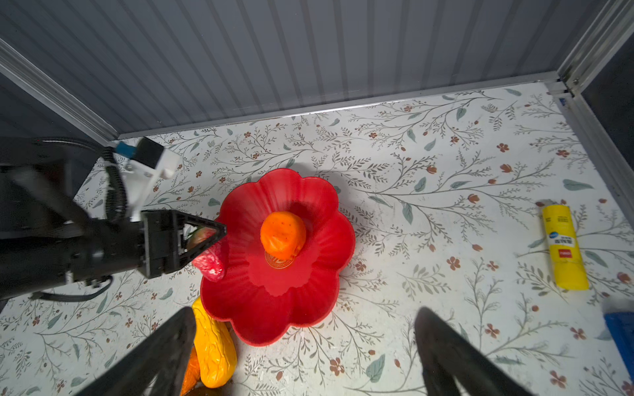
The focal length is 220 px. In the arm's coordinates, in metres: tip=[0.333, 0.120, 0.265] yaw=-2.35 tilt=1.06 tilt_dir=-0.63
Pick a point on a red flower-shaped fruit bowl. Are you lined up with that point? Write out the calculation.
Red flower-shaped fruit bowl: at (267, 299)
Where the gripper would land, going straight down: (350, 338)
Offset right in the image ≈ -0.123 m
Offset up in the image ≈ 0.051 m
Image right, in the arm's axes = (cos(yaw), sin(yaw)) = (cos(-2.35), sin(-2.35)) = (-0.703, -0.711)
Image up, in the arm's axes = (-sin(yaw), cos(yaw)) = (0.711, -0.703)
Move = offset right × image right + offset up × image up = -0.123 × (-0.703, -0.711) + 0.051 × (0.711, -0.703) = (0.123, 0.052) m
New position = tip + move = (0.333, 0.120) + (0.123, 0.052) = (0.456, 0.172) m
Distance to move = √(0.123² + 0.052²) = 0.134 m
Lined up (within 0.02 m)? 0.134 ≥ 0.02, so no
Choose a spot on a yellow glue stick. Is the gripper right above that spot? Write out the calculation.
Yellow glue stick: at (560, 245)
Where the gripper would land, going straight down: (350, 338)
Offset right in the image ≈ 0.266 m
Offset up in the image ≈ 0.087 m
Image right, in the arm's axes = (cos(yaw), sin(yaw)) = (cos(-2.35), sin(-2.35)) = (-0.703, -0.711)
Image up, in the arm's axes = (-sin(yaw), cos(yaw)) = (0.711, -0.703)
Move = offset right × image right + offset up × image up = 0.266 × (-0.703, -0.711) + 0.087 × (0.711, -0.703) = (-0.125, -0.250) m
New position = tip + move = (0.333, 0.120) + (-0.125, -0.250) = (0.208, -0.130) m
Distance to move = √((-0.125)² + (-0.250)²) = 0.280 m
Lined up (within 0.02 m)? 0.280 ≥ 0.02, so no
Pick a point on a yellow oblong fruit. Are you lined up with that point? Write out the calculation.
Yellow oblong fruit: at (212, 340)
Where the gripper would land, going straight down: (350, 338)
Offset right in the image ≈ -0.185 m
Offset up in the image ≈ 0.000 m
Image right, in the arm's axes = (cos(yaw), sin(yaw)) = (cos(-2.35), sin(-2.35)) = (-0.703, -0.711)
Image up, in the arm's axes = (-sin(yaw), cos(yaw)) = (0.711, -0.703)
Move = offset right × image right + offset up × image up = -0.185 × (-0.703, -0.711) + 0.000 × (0.711, -0.703) = (0.130, 0.132) m
New position = tip + move = (0.333, 0.120) + (0.130, 0.132) = (0.463, 0.252) m
Distance to move = √(0.130² + 0.132²) = 0.185 m
Lined up (within 0.02 m)? 0.185 ≥ 0.02, so no
